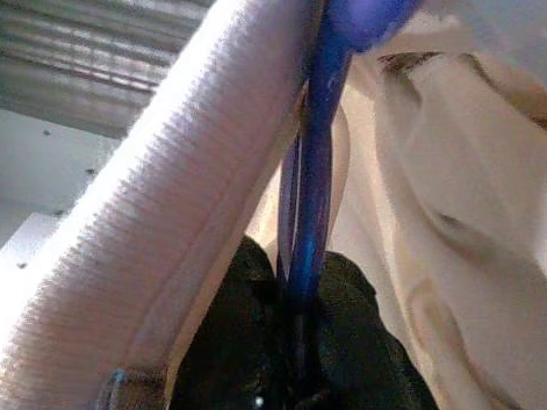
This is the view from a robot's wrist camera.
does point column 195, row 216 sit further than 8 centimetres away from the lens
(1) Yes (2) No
2
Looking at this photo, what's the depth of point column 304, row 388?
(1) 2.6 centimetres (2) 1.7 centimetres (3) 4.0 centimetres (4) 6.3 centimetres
4
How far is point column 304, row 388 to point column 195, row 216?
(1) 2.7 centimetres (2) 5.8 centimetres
1
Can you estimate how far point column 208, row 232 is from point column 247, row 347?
1.6 centimetres
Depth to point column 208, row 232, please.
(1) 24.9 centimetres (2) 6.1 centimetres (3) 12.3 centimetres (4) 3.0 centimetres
2
